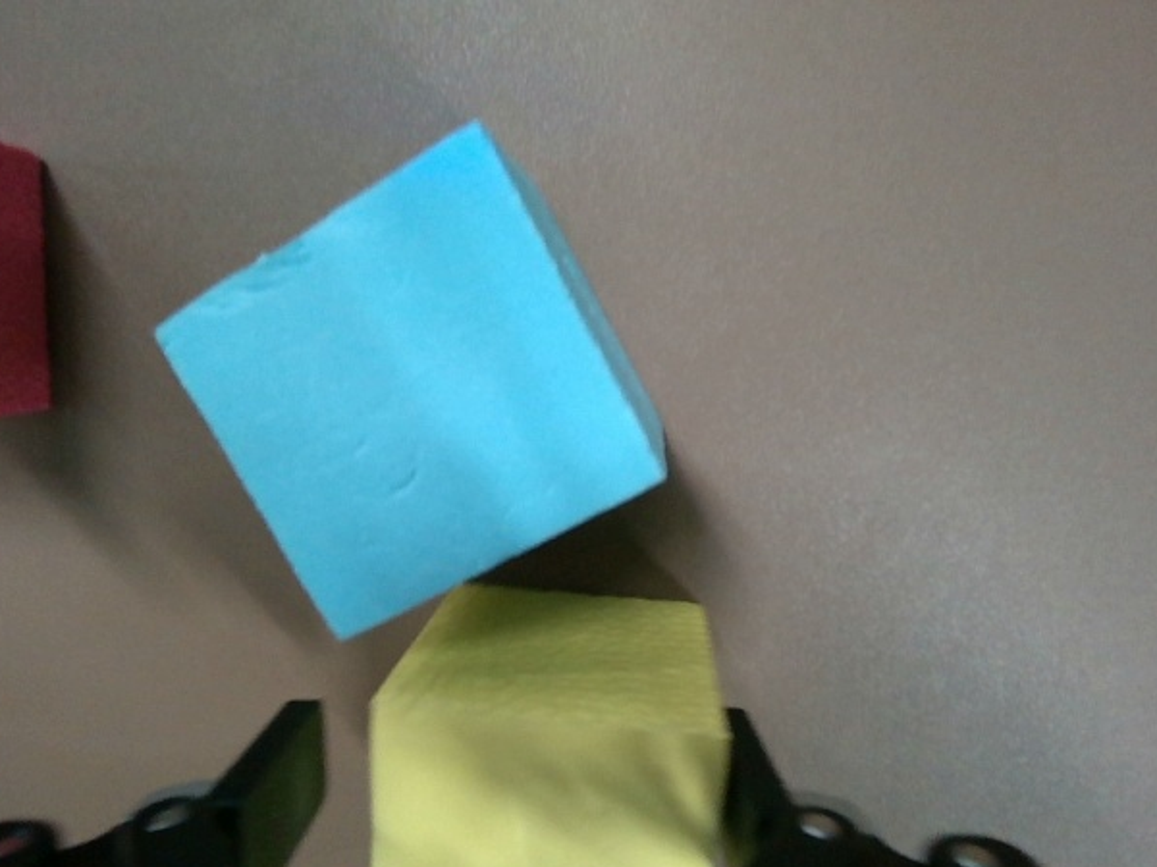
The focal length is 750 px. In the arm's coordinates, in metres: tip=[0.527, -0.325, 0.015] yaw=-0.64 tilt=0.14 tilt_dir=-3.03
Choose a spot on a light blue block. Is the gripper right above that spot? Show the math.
Light blue block: pixel (409, 376)
Going straight down, the gripper lands at: (516, 752)
Error right in the image ≈ -0.007 m
Error up in the image ≈ 0.085 m
Image right, in the arm's axes = (cos(yaw), sin(yaw)) = (cos(-0.64), sin(-0.64)) = (0.802, -0.597)
Image up, in the arm's axes = (-sin(yaw), cos(yaw)) = (0.597, 0.802)
Move = error right × image right + error up × image up = -0.007 × (0.802, -0.597) + 0.085 × (0.597, 0.802) = (0.045, 0.072) m
Target = tip + move = (0.527, -0.325) + (0.045, 0.072) = (0.572, -0.253) m
Distance to move = √(0.045² + 0.072²) = 0.085 m
Lined up (within 0.02 m)? 0.085 ≥ 0.02, so no
